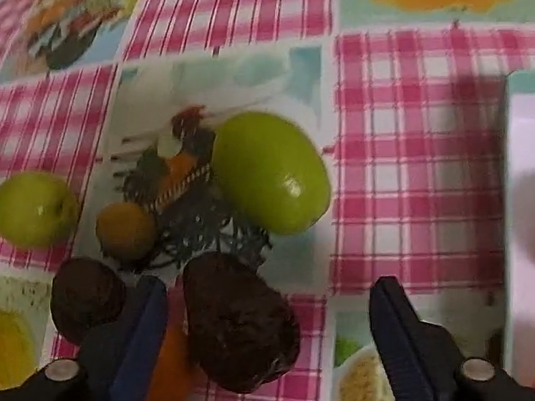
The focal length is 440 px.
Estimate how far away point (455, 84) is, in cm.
18.1
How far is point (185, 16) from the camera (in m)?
0.246
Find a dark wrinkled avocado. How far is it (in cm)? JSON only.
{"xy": [240, 325], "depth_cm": 13.2}
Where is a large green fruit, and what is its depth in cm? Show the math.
Position in the image: (268, 167)
Edges: (227, 120), (313, 223)
Apparent size = √((313 − 227)² + (223 − 120)²) = 134 px
Real size ≈ 4.9 cm
Distance = focal length × real size ÷ apparent size = 440 × 4.9 ÷ 134 = 16.1 cm
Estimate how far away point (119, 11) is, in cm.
27.1
